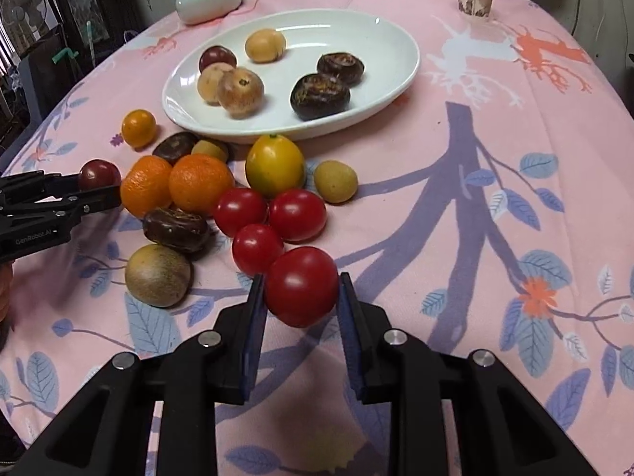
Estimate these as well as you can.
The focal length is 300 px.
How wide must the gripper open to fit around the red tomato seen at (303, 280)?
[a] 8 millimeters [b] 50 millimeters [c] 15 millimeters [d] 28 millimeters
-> [d] 28 millimeters
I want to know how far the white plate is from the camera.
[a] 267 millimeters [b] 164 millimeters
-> [a] 267 millimeters
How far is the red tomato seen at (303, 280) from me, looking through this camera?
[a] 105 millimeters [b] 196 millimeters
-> [a] 105 millimeters
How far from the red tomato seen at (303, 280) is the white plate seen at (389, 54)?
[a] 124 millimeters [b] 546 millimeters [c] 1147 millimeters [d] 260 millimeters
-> [d] 260 millimeters
